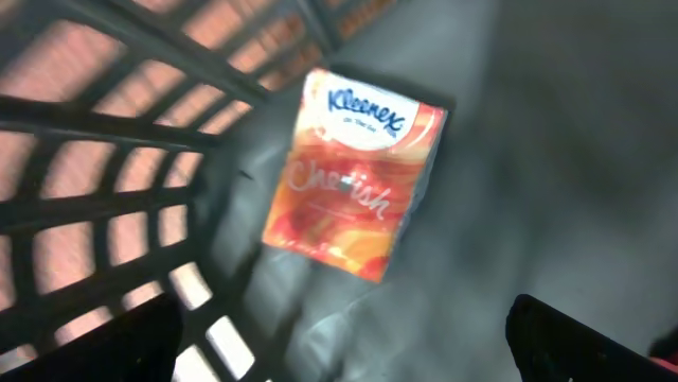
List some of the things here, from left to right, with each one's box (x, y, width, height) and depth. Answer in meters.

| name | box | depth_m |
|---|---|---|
| black plastic basket | [0, 0, 390, 381] | 0.132 |
| orange Kleenex tissue pack | [263, 69, 185, 213] | 0.134 |

